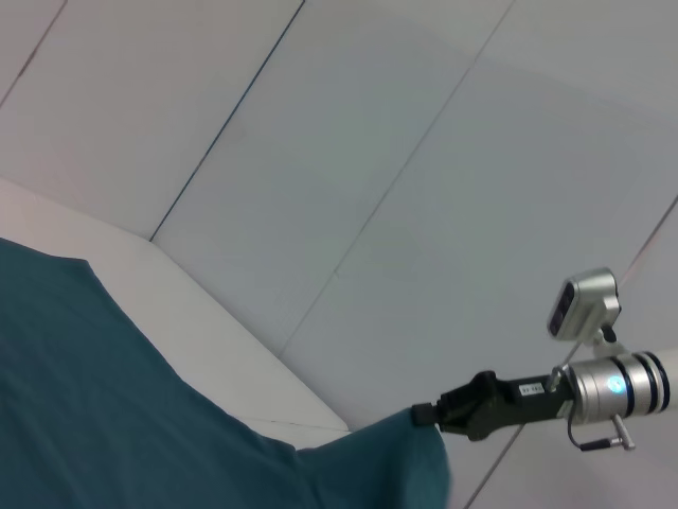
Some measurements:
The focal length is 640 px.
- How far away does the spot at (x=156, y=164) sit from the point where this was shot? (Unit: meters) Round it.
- 1.16 meters
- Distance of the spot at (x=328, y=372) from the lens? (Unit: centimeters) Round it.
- 101 centimeters
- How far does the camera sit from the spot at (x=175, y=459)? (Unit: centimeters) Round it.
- 53 centimeters
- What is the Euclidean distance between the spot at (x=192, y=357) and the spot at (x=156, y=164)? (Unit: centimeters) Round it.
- 49 centimeters
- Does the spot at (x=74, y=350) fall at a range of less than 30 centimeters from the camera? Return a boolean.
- False
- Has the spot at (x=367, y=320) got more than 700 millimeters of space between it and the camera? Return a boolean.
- True
